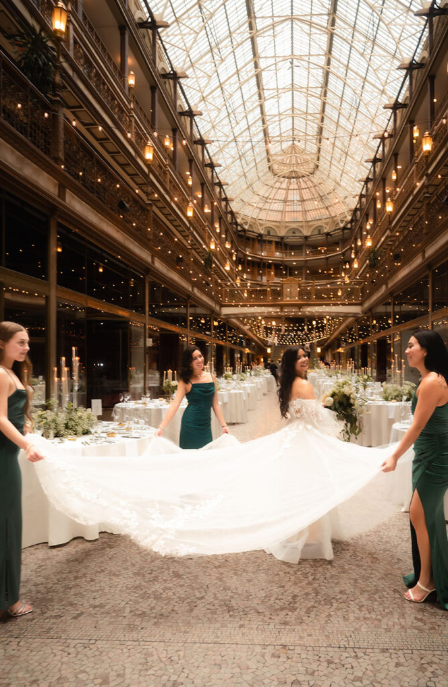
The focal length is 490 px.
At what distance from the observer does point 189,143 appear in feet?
78.4

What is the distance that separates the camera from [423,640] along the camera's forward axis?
9.18ft

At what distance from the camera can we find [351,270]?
1519 inches

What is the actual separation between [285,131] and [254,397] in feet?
97.0

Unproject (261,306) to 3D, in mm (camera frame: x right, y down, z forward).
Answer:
(2069, -2050, 27264)

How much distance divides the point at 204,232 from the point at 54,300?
1937 cm

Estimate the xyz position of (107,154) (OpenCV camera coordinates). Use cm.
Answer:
(-336, -545, 1423)

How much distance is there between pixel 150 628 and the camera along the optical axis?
2.95m

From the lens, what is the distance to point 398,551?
4181mm

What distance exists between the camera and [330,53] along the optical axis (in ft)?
89.0

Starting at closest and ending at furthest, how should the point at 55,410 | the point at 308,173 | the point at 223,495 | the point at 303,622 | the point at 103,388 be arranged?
the point at 303,622
the point at 223,495
the point at 55,410
the point at 103,388
the point at 308,173

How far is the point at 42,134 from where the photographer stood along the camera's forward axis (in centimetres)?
852

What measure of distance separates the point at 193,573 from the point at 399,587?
150 centimetres

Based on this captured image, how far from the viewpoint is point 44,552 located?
4.22 m

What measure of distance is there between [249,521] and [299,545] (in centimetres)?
64

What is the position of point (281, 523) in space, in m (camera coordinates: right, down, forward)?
(0.40, 1.27, 3.49)

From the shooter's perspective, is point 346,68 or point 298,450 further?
point 346,68

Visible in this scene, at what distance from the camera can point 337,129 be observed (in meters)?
34.8

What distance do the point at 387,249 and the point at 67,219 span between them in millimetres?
16826

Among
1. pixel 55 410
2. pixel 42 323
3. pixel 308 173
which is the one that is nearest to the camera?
pixel 55 410

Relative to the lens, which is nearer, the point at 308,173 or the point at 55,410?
the point at 55,410

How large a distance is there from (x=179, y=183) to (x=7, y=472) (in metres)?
19.8

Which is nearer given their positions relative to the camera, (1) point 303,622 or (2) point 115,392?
(1) point 303,622
